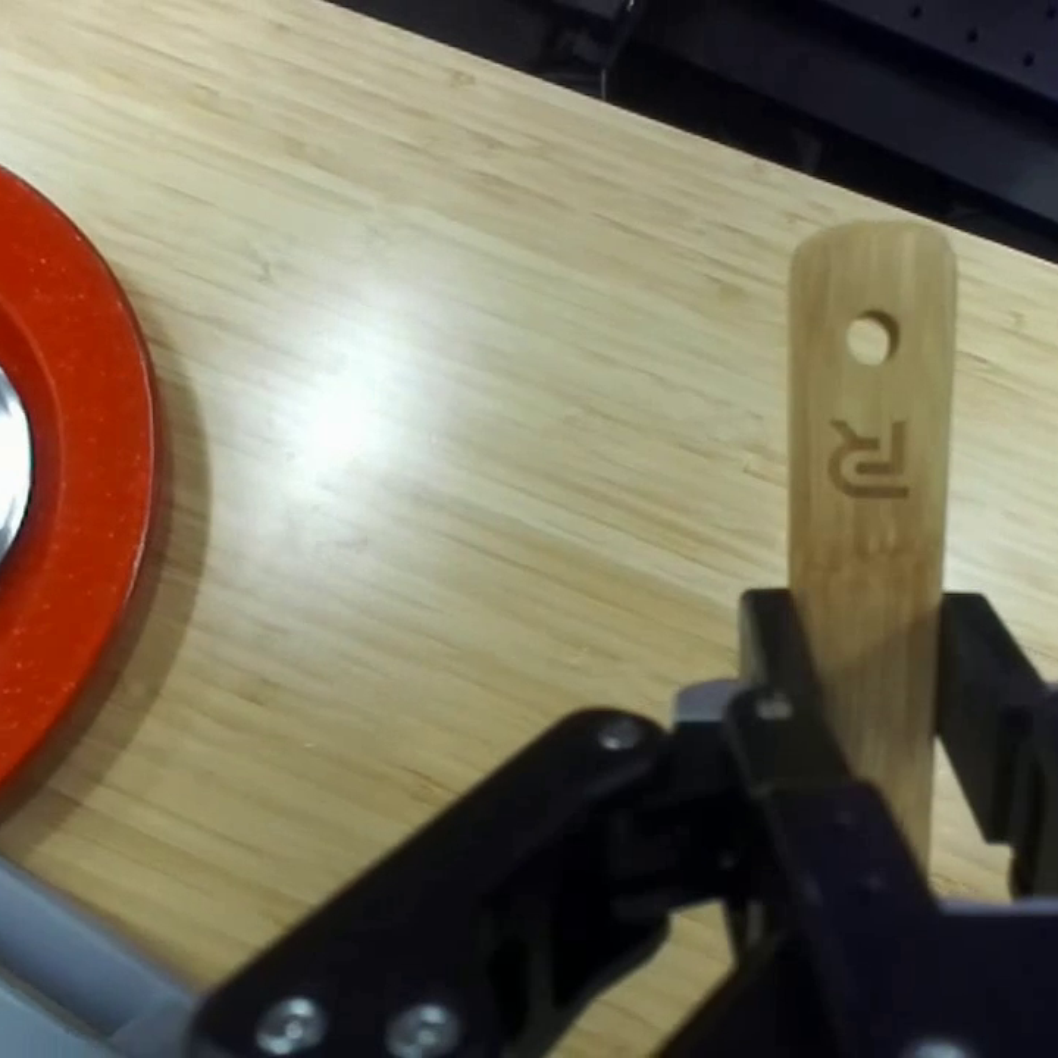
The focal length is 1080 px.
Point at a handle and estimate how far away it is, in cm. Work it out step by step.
Location: (872, 500)
Edges: (788, 546), (943, 547)
Size in pixels = √((943 - 788)² + (547 - 546)²) = 155 px
Actual size ≈ 2.3 cm
Depth = focal length × actual size / size in pixels = 1080 × 2.3 / 155 = 16.0 cm
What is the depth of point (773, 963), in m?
0.089
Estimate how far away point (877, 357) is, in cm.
15.6
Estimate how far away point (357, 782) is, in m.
0.324
